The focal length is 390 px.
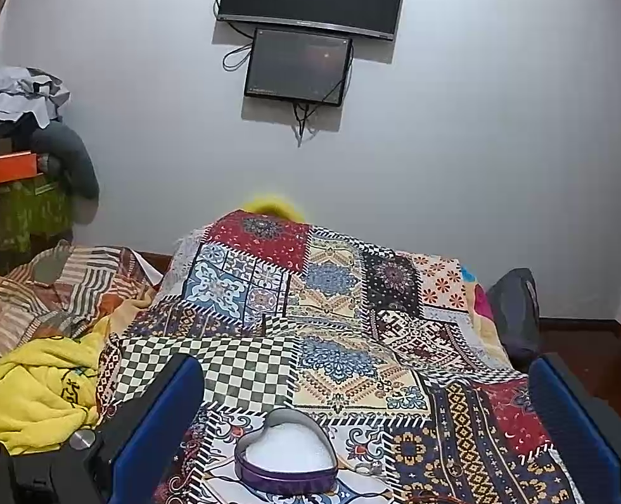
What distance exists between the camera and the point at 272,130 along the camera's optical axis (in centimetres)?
156.6

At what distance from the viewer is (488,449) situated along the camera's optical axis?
0.392 meters

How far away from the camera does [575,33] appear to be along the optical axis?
1.331 metres

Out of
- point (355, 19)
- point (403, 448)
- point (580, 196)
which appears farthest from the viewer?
point (580, 196)

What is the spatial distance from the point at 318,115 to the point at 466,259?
953 millimetres

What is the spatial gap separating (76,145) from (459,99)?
1.673 m

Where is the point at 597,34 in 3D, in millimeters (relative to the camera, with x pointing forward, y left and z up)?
(1314, -1387, 1106)

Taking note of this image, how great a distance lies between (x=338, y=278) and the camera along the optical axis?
897mm

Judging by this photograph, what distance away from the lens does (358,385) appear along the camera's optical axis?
0.470 meters

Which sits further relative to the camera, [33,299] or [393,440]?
[33,299]

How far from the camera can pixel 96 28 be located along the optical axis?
140.1 centimetres

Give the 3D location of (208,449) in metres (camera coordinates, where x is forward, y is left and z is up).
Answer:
(0.362, 0.113, -0.205)

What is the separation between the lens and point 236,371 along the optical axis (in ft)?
1.539

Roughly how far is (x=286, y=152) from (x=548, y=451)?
4.802 feet

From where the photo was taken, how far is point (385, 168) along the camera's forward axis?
1.608 m

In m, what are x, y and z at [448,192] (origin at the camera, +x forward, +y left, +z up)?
(1.631, -0.608, 0.267)

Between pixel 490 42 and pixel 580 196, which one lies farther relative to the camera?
pixel 580 196

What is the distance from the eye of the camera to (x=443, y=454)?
39.3 centimetres

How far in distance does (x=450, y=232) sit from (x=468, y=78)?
0.706 m

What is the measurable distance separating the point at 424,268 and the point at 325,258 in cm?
26.4

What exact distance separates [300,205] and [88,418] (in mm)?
1321

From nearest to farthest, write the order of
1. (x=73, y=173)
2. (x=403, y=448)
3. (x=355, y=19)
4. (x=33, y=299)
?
1. (x=403, y=448)
2. (x=33, y=299)
3. (x=355, y=19)
4. (x=73, y=173)

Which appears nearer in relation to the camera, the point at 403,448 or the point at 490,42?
the point at 403,448
